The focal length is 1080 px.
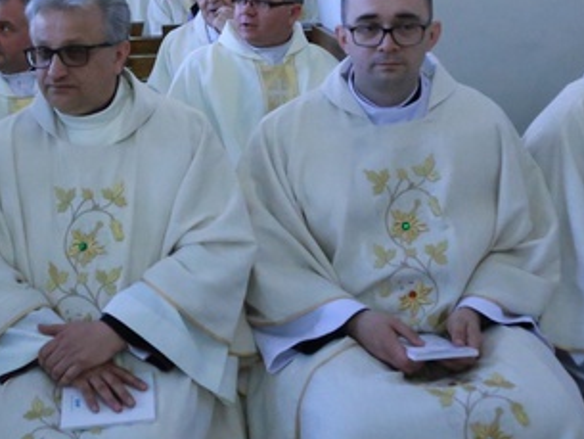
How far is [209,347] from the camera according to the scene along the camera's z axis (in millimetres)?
2979

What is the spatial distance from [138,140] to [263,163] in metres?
0.41

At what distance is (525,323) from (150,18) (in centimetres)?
717

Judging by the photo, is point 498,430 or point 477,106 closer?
point 498,430

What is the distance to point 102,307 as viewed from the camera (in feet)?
10.0

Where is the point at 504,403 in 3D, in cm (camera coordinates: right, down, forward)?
(52, 45, 279)

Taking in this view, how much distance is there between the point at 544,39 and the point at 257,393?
2328 mm

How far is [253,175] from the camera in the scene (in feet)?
11.1

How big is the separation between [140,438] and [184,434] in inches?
5.0

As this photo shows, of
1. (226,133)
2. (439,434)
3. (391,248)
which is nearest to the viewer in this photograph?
(439,434)

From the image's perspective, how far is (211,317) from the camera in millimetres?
2966

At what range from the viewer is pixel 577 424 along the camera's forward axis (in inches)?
110

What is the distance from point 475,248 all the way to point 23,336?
1317 millimetres

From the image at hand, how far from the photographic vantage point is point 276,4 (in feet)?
15.7

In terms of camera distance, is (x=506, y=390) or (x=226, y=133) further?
(x=226, y=133)

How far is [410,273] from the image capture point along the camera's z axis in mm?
3230

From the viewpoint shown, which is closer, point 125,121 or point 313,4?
point 125,121

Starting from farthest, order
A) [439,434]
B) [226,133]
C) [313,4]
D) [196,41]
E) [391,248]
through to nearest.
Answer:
[313,4] → [196,41] → [226,133] → [391,248] → [439,434]

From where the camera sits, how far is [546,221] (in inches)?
129

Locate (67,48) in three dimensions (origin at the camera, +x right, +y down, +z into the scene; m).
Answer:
(-0.63, -0.48, 2.98)

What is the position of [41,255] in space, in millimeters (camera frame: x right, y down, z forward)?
(-721, 106, 3069)

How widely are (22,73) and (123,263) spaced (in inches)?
62.0

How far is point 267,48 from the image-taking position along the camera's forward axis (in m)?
4.96
